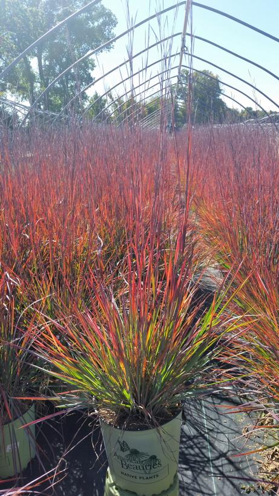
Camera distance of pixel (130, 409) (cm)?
127.2
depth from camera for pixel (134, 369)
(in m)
1.260
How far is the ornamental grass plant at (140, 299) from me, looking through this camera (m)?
1.284
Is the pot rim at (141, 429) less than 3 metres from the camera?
yep
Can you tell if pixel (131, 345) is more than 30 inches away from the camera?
yep
